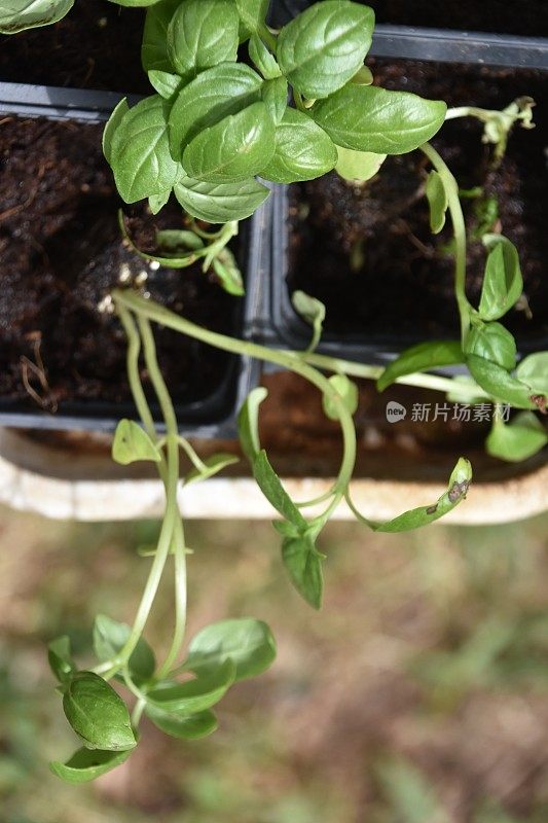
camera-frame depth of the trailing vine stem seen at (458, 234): 312 millimeters
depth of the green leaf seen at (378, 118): 254 millimeters
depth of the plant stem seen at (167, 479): 321 millimeters
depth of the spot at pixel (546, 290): 358 millimeters
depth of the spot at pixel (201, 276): 350 millimeters
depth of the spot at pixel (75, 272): 345 millimeters
